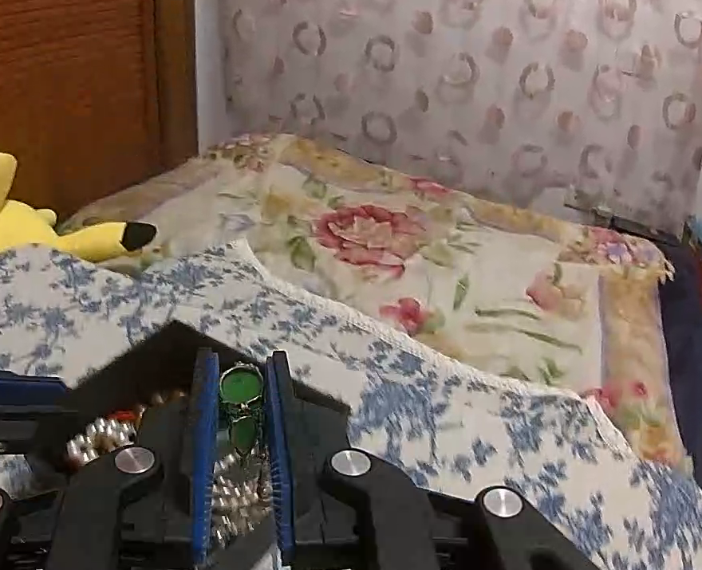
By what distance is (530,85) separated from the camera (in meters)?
1.747

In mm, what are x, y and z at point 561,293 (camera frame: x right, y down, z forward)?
(458, 26, 992)

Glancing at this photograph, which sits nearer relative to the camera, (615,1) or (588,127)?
(615,1)

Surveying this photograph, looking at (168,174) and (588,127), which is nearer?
(168,174)

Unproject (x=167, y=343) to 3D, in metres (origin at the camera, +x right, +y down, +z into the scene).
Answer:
(-0.114, 0.038, 0.291)

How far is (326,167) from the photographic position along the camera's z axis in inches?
53.81

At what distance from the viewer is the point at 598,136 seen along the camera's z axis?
1.744 m

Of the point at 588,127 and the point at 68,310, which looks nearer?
the point at 68,310

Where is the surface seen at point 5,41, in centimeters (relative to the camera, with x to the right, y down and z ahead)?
(-66.5, -48.7, 71.0)

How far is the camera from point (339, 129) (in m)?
2.103

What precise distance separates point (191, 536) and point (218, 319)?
12.99 inches

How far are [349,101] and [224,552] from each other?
2058mm

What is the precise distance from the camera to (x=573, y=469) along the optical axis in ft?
0.971

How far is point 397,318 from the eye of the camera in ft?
2.857

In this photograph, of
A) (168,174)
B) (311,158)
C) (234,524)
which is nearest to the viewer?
(234,524)

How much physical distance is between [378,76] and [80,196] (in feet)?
4.394

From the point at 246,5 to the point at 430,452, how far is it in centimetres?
215.7

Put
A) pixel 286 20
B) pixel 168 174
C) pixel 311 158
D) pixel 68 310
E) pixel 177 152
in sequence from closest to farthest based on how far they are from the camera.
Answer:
pixel 68 310
pixel 168 174
pixel 311 158
pixel 177 152
pixel 286 20

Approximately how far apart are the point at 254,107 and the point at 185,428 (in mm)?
2290

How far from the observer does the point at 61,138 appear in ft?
3.120

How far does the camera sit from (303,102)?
6.855 ft

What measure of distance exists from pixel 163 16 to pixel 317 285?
0.859 meters

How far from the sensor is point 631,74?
61.78 inches
